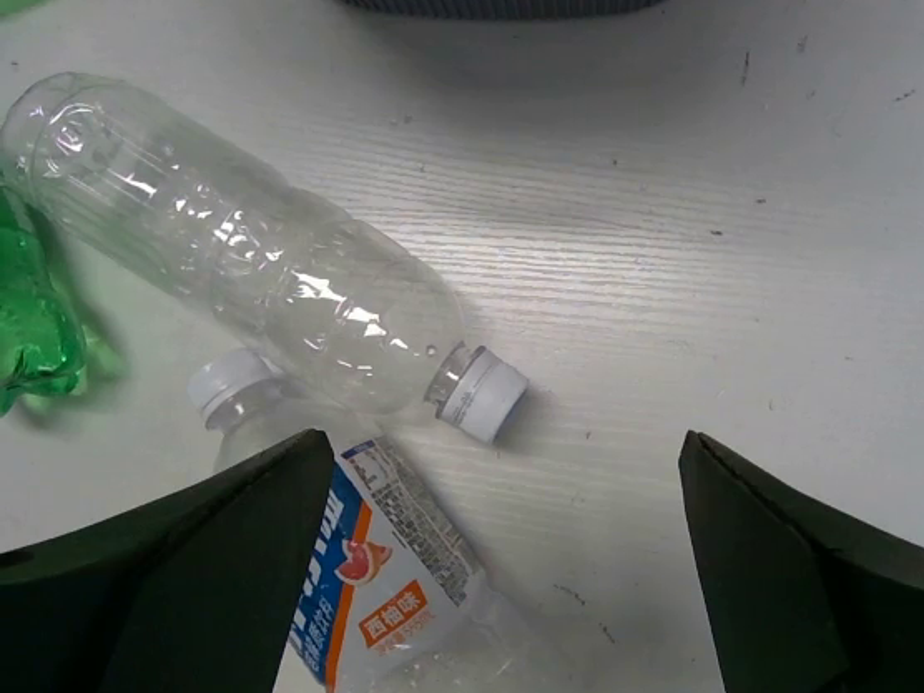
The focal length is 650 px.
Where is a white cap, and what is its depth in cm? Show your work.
Location: (489, 389)
Edge pixels: (463, 429), (506, 362)
Span in the image = √((506 − 463)² + (429 − 362)²) = 80 px
True span ≈ 2.9 cm
Depth = focal length × true span / span in the image = 650 × 2.9 / 80 = 23.6 cm
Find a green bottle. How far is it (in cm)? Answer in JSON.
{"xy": [42, 339], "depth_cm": 25.9}
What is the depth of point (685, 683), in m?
0.27
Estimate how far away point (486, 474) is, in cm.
27.4
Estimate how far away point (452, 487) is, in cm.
27.5
